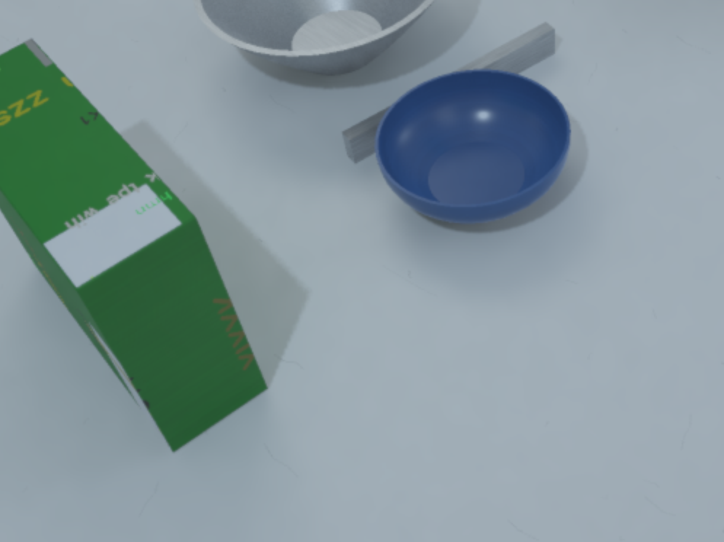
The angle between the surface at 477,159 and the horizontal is 0°.
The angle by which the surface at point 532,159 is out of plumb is 60°.
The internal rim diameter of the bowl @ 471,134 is 0.10 m.
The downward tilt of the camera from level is 49°.
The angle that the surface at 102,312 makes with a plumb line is 0°.
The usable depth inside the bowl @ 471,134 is 0.03 m.
